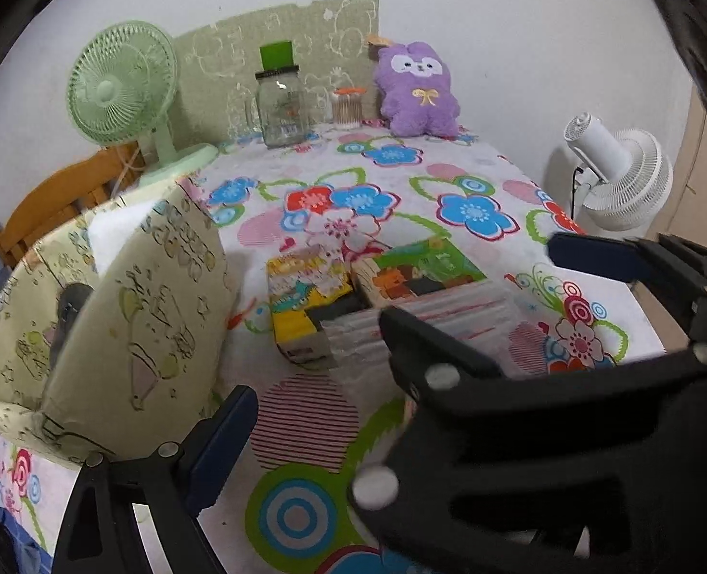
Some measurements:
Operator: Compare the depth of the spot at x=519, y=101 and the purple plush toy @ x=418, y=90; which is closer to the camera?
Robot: The purple plush toy @ x=418, y=90.
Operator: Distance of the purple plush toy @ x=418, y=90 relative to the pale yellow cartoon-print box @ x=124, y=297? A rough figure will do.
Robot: ~50 cm.
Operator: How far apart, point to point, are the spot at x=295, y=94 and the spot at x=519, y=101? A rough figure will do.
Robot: ~50 cm.
